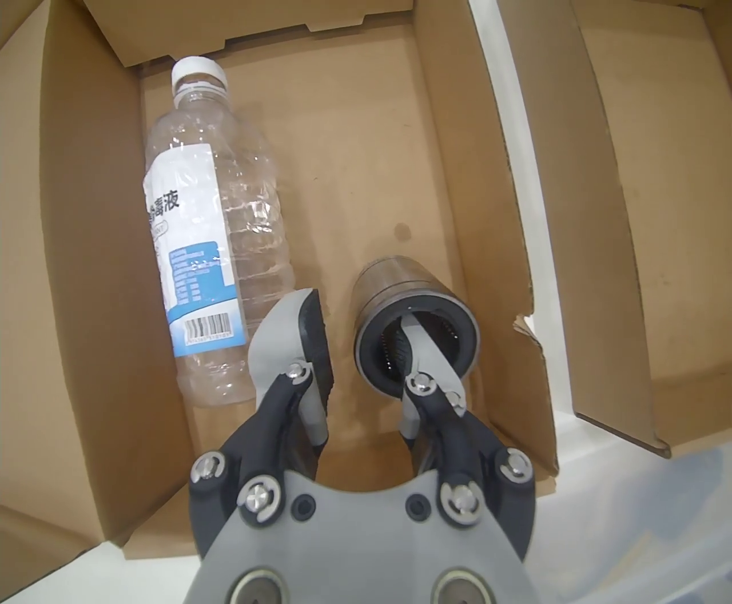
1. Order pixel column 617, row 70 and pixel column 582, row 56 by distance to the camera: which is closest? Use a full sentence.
In the depth comparison of pixel column 617, row 70 and pixel column 582, row 56, the closer one is pixel column 582, row 56.
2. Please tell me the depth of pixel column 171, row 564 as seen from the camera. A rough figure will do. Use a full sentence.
The distance from the camera to pixel column 171, row 564 is 7 inches.
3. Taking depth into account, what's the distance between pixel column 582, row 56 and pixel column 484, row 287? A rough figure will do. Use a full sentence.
The direct distance between pixel column 582, row 56 and pixel column 484, row 287 works out to 5 inches.
